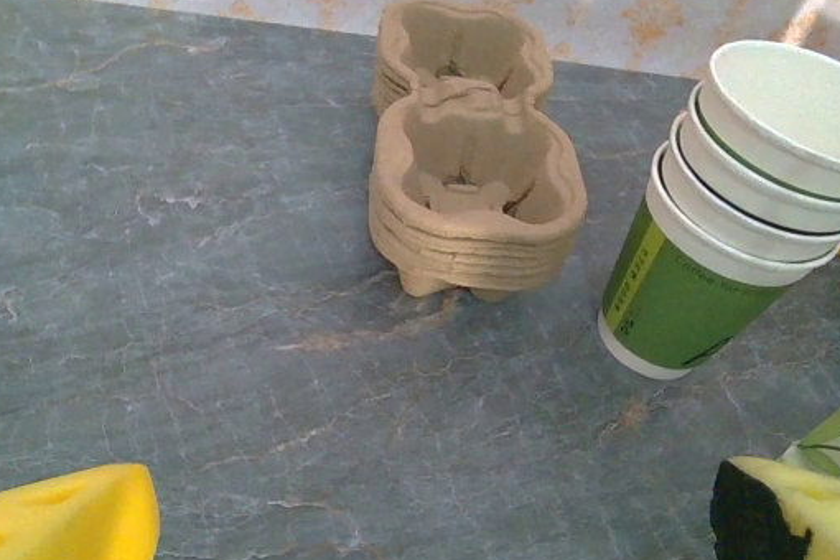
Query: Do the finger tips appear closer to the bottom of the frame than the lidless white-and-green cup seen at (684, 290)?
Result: Yes
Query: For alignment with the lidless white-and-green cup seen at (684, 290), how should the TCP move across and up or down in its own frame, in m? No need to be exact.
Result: Right: 0.12 m, down: 0.07 m
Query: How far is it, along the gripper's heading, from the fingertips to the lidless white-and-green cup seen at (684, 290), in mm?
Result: 191 mm
